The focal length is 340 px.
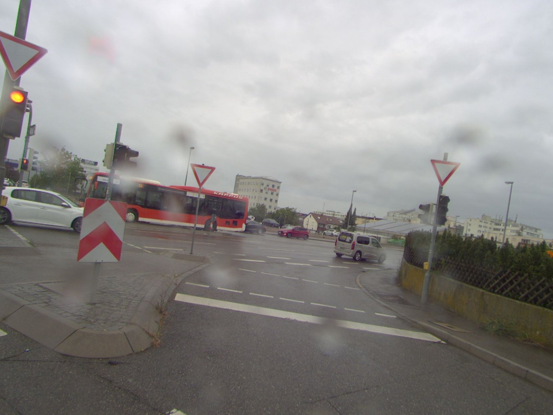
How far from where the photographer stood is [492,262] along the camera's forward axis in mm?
8111

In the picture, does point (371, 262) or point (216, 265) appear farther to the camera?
point (371, 262)

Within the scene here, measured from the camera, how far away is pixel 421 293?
11.0 m

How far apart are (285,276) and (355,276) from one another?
5224 millimetres

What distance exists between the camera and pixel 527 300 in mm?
7083

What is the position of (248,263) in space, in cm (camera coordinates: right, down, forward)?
(-107, 204, 1289)

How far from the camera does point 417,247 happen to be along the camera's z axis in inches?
474

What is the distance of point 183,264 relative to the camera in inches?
415

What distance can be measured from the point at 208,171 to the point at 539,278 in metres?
9.26

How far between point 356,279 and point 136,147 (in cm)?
1099

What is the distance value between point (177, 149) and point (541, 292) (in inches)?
405

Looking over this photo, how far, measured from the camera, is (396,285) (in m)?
13.4

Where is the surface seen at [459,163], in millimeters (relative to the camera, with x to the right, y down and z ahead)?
(5225, -1210, 9660)

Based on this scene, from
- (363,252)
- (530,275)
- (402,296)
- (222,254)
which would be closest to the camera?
(530,275)

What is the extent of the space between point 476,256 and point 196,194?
20.6 meters

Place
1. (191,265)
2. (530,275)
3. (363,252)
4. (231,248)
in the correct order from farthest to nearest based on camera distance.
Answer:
1. (363,252)
2. (231,248)
3. (191,265)
4. (530,275)

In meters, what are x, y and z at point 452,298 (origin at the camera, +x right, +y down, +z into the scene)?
(4.76, 2.39, 9.05)

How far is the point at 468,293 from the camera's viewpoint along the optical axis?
8.34 meters

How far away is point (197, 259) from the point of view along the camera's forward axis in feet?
35.7

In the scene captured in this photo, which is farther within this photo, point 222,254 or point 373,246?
point 373,246

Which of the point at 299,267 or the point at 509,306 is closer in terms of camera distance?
the point at 509,306

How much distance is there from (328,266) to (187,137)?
950 cm

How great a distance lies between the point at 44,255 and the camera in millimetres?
8084
